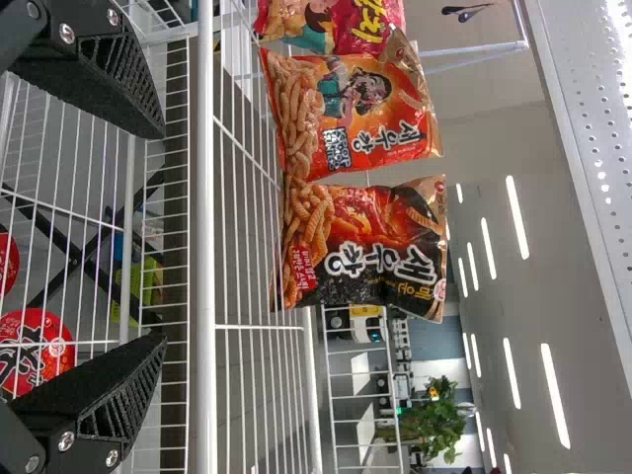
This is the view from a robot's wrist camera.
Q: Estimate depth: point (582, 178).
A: 47.3 cm.
